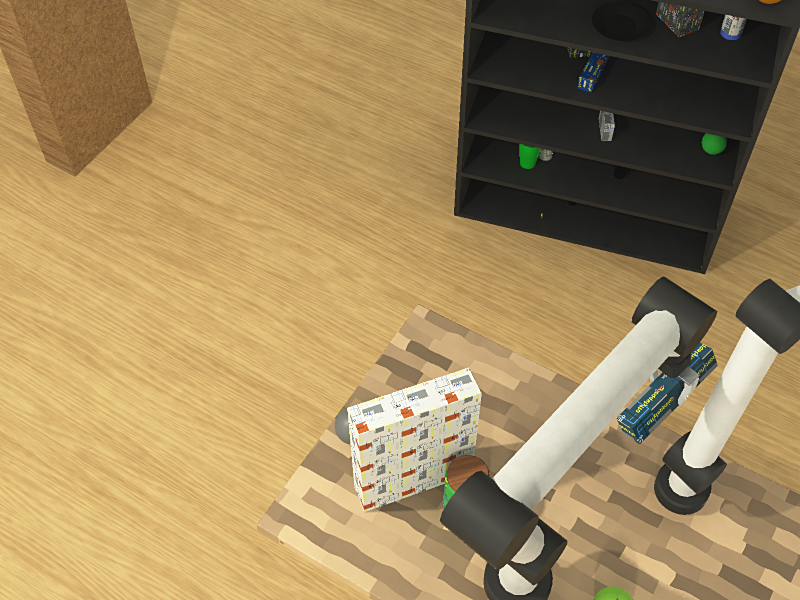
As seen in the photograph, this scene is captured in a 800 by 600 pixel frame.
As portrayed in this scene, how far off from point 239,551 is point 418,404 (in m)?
1.27

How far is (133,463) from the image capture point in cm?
289.5

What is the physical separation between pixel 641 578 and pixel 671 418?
1.23 metres

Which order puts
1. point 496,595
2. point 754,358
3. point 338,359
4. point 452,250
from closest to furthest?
point 754,358
point 496,595
point 338,359
point 452,250

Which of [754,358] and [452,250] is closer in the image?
[754,358]

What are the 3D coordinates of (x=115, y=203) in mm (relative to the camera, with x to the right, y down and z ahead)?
(-898, -305, 3413)

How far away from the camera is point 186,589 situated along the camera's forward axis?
2.70 m

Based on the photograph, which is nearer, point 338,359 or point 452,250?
point 338,359

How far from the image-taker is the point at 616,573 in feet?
5.90

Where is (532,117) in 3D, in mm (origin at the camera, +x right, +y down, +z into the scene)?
(377, -519, 3076)

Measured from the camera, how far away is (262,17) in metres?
3.91

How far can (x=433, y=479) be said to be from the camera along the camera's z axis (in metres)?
1.86

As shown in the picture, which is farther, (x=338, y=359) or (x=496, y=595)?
(x=338, y=359)

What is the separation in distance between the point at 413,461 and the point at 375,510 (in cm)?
14.8

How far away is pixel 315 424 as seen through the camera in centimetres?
296.0

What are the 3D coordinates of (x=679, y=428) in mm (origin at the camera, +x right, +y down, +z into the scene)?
(762, 350, 2948)

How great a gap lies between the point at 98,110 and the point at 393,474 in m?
2.09

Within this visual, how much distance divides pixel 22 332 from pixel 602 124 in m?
1.76

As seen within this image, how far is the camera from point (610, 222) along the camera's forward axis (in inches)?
131.57

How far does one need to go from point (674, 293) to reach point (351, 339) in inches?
64.27

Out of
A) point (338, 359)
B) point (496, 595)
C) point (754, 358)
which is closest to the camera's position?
point (754, 358)

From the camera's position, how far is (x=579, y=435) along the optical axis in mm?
1425

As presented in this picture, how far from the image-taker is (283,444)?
115.17 inches
